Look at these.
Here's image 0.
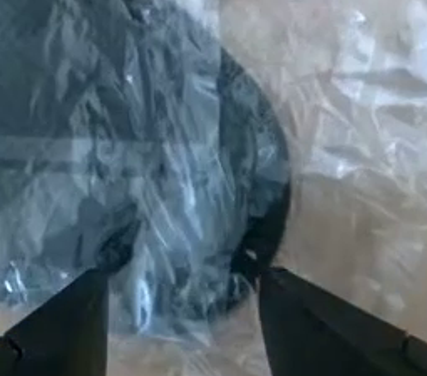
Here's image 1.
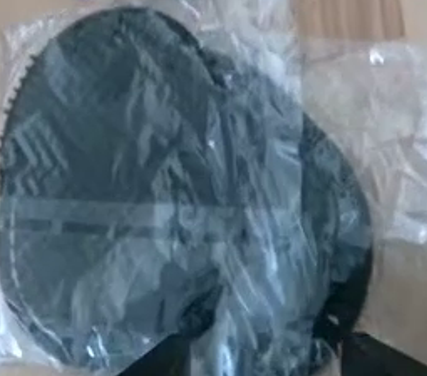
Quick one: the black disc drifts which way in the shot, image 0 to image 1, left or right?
Right.
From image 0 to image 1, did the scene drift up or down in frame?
Down.
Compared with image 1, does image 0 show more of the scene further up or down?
Down.
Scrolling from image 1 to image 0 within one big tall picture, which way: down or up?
Down.
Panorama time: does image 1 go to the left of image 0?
Yes.
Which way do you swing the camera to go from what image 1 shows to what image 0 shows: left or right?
Right.
